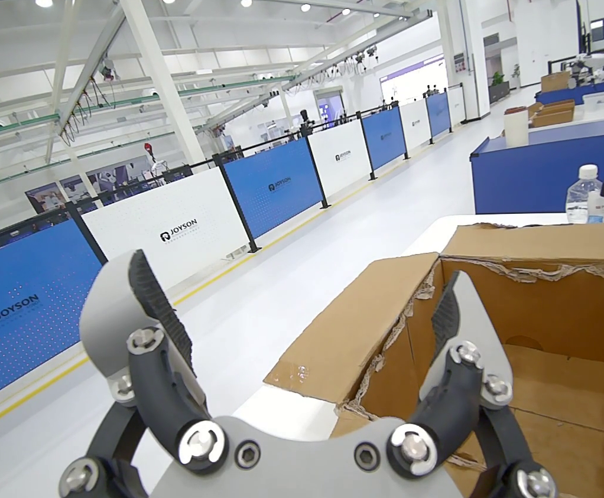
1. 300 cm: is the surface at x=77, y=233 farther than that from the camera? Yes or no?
No
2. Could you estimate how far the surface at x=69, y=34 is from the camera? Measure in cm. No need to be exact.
The camera is 398 cm from the surface at x=69, y=34.
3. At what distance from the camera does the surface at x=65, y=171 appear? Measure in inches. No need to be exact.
Estimated at 288 in.
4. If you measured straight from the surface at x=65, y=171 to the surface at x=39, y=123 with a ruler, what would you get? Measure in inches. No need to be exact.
Just about 59 in.
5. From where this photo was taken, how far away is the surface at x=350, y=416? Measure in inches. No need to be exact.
I'd estimate 10 in.
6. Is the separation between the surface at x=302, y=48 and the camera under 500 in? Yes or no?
Yes
